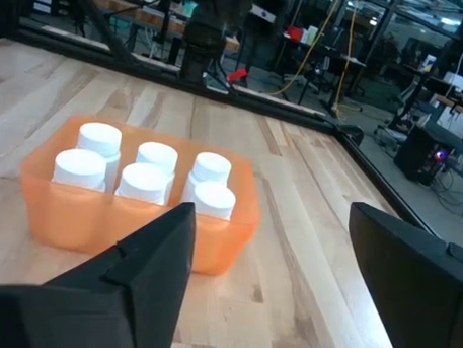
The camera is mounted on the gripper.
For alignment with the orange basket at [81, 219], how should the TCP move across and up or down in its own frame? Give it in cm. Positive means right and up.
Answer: [-13.4, -6.8]
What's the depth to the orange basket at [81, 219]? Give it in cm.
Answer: 24.3
